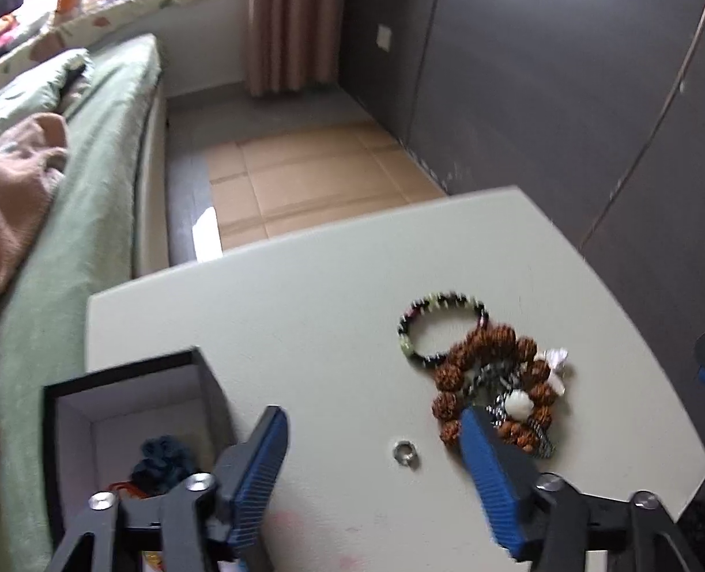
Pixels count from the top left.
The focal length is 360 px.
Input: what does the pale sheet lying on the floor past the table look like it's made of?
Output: It looks like brown cardboard.
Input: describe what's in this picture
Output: Two blue-padded gripper fingers reach over a white table with beaded bracelets, a small metal nut-like ring and an open box, with a bed and a dark wall behind.
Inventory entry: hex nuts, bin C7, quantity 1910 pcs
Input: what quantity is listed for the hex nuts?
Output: 1910 pcs
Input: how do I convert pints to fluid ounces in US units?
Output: Multiply the US pints by 16 to get US fluid ounces.
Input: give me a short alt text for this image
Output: Gripper above bracelets on a white table
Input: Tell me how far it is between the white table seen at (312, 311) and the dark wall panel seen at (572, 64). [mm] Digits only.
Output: 708
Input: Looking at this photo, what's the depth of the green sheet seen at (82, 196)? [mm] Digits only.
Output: 334
